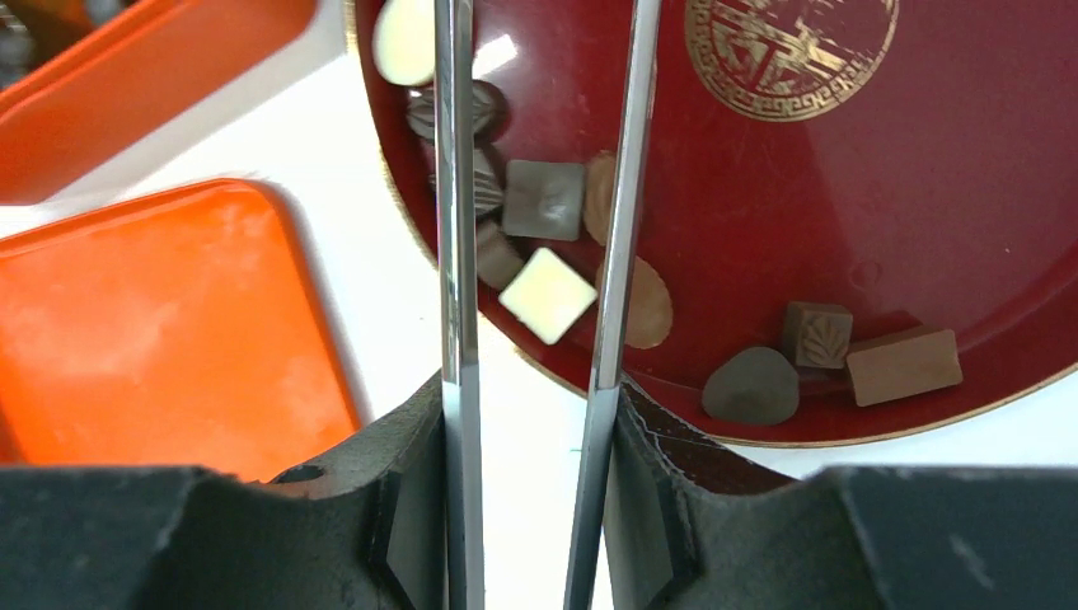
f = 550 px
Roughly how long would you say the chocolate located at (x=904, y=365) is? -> roughly 0.036m
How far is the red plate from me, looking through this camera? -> roughly 0.196m
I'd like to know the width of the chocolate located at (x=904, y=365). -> roughly 0.023m
